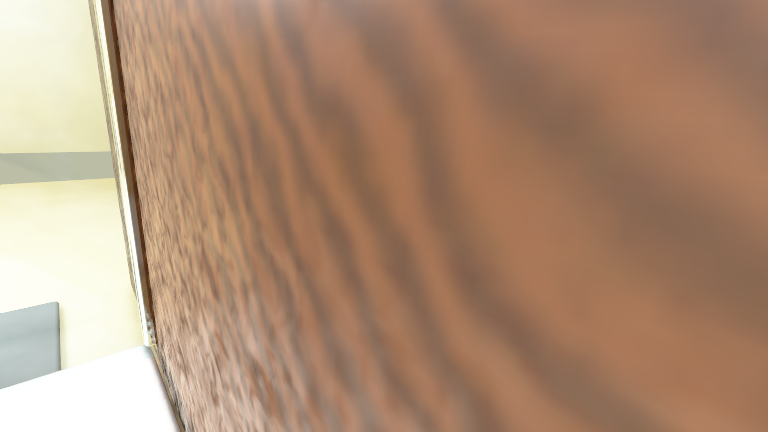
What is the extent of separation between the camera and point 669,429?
2.83 inches

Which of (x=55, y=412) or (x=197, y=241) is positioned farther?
(x=55, y=412)

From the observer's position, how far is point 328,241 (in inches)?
6.38

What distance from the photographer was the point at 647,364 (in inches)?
2.88

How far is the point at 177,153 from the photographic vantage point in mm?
362

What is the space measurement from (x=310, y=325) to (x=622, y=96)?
167mm

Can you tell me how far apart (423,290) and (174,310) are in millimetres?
520

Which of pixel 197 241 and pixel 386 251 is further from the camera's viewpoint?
pixel 197 241

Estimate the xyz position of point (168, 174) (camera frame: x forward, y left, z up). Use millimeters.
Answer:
(411, 249, 48)

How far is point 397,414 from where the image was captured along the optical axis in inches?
5.55

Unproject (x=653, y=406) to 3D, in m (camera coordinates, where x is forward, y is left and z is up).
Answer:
(0.073, -0.056, -0.039)

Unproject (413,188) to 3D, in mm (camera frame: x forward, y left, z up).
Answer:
(117, -10, 9)

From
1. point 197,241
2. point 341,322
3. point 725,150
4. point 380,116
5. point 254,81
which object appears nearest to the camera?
point 725,150

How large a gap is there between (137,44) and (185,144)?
0.716ft

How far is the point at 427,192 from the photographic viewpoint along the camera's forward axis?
0.368 feet

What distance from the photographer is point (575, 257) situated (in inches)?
3.19

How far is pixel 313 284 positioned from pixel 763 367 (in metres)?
0.16

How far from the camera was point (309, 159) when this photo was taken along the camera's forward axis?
165 mm

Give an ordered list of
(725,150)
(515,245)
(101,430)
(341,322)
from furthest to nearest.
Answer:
(101,430)
(341,322)
(515,245)
(725,150)

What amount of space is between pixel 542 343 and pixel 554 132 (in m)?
0.05

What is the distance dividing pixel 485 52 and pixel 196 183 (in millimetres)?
304

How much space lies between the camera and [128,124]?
23.35 inches
